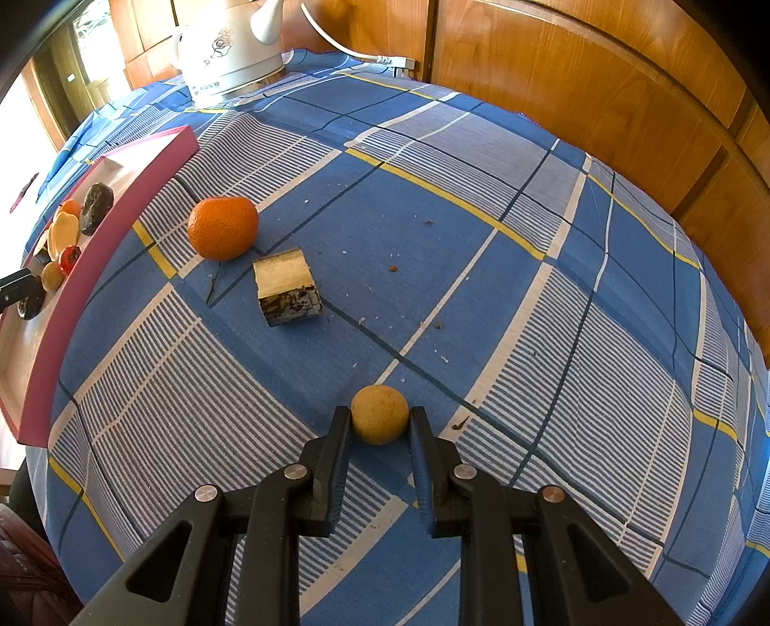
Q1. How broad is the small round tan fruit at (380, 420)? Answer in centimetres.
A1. It's about 2.3 cm across.

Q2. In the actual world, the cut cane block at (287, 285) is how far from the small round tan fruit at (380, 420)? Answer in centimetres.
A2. 6.6 cm

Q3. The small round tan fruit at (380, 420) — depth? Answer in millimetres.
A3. 108 mm or so.

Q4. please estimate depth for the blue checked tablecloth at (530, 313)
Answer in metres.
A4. It's about 0.146 m away.

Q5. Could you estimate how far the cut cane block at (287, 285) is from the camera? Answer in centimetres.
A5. About 11.7 cm.

